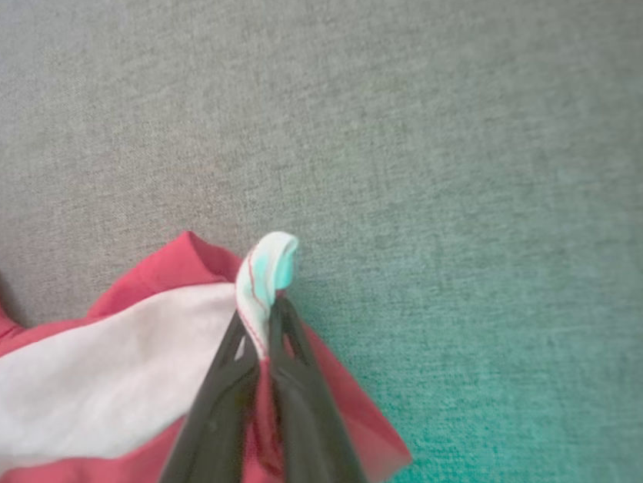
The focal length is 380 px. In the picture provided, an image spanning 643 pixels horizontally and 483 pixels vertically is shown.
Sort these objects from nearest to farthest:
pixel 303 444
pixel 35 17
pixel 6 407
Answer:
pixel 303 444, pixel 6 407, pixel 35 17

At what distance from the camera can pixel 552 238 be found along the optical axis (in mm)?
104

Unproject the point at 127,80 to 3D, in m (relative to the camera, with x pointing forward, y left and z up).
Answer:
(0.145, 0.076, 0.064)

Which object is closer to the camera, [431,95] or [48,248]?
[431,95]

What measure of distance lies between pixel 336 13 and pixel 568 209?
0.089 m

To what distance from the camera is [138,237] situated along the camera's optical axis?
132 mm

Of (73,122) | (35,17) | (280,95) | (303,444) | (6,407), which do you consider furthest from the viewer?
(35,17)

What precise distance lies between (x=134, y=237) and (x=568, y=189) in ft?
0.434

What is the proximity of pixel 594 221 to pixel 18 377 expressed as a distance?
0.155 m

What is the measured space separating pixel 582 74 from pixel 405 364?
8.7 centimetres

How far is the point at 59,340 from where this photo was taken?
0.093 metres

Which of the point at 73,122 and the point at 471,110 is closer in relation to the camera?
the point at 471,110

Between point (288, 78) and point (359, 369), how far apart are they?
0.308 feet

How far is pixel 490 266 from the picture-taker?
4.18 inches

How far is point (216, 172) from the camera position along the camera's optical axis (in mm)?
128

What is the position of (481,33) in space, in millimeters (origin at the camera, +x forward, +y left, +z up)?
(117, -43, 57)

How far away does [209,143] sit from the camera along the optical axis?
131 mm

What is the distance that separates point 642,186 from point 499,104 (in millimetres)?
39

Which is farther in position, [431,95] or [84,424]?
[431,95]

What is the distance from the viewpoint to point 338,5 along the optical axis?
12.9 centimetres

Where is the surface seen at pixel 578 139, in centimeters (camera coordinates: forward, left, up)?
(10.7, -6.4, 2.5)

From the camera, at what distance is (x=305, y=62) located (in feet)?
0.418

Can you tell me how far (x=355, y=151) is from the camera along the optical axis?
0.119m
